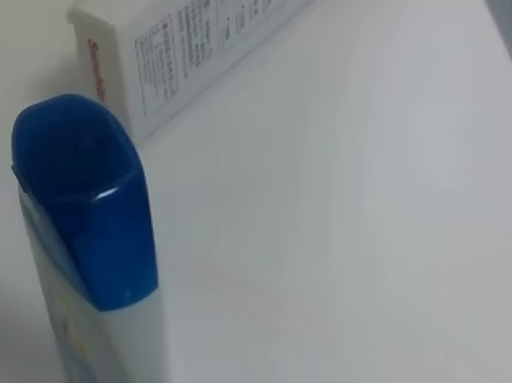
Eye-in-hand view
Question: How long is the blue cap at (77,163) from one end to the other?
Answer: 64 mm.

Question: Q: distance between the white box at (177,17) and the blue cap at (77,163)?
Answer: 211 mm.

